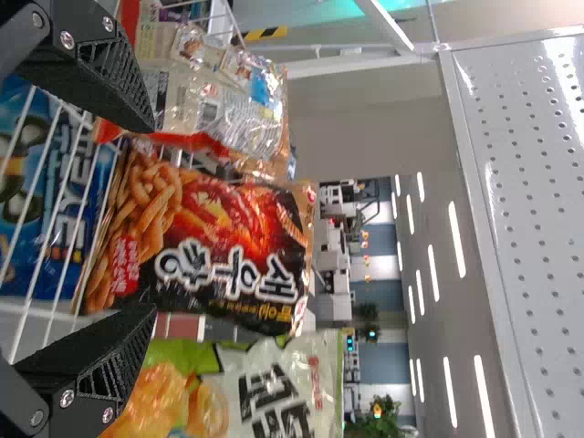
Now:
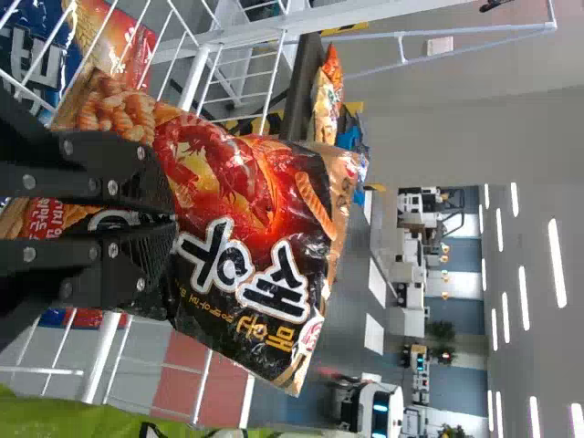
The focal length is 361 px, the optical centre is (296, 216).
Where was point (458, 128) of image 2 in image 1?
[371, 128]
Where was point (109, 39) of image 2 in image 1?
hidden
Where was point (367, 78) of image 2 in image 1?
[289, 84]
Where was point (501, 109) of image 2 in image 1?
[404, 112]
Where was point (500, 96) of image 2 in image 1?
[402, 101]
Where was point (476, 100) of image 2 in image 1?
[384, 105]
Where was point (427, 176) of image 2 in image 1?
[347, 171]
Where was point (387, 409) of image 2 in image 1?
hidden
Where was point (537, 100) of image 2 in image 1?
[431, 105]
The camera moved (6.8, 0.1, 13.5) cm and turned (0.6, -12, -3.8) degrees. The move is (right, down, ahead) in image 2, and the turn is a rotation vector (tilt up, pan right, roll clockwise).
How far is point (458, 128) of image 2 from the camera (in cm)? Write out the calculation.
In image 1: (371, 128)
Lens distortion: small
With the camera's turn undone = (371, 128) rotated by (-0.6, 12, 3.8) degrees = (461, 134)
Shift in y = 134 - 128 = 6 px, too small to triangulate
Estimated depth: about 174.2 cm
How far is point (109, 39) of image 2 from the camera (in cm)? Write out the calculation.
In image 1: hidden, so can't triangulate
Estimated depth: about 30.8 cm
